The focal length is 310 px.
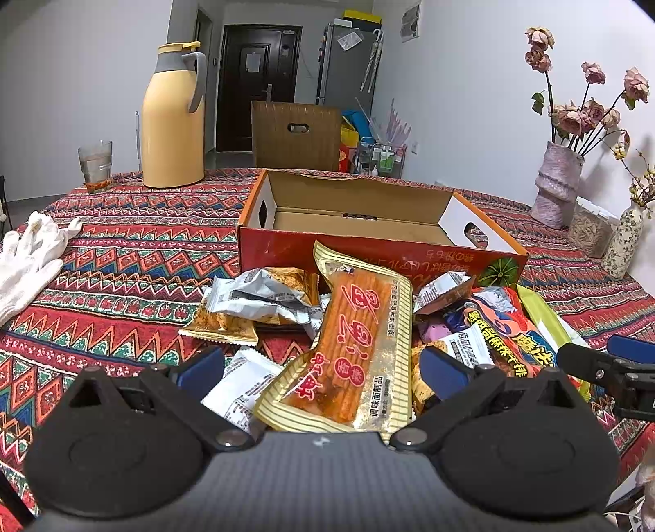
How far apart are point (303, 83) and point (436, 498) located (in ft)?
16.59

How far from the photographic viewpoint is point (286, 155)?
1183 millimetres

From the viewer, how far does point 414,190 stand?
485 mm

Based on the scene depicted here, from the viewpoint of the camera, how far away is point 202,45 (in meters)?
2.84

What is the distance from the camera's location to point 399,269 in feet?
0.97

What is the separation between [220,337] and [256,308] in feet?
0.12

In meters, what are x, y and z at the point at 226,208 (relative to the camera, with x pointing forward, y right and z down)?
(0.481, -0.160, -0.106)

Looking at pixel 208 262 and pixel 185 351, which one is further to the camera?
pixel 208 262

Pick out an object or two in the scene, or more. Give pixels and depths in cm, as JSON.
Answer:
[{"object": "long orange spicy-strip packet", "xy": [360, 348], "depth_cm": 20.2}, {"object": "patterned tabletop", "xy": [135, 262], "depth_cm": 32.0}, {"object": "open cardboard box", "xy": [369, 213], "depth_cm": 50.5}]

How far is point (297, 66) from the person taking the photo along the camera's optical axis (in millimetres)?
3933

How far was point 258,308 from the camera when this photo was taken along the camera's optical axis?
23.1cm

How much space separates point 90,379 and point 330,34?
332.3 centimetres

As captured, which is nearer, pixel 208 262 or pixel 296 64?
pixel 208 262

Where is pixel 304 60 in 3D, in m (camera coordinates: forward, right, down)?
(3.884, -0.280, -3.274)

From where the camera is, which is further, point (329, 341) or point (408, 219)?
point (408, 219)

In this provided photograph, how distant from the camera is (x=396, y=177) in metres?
2.16

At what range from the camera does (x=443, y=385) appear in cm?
11.3

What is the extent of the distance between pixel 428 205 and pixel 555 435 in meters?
0.50
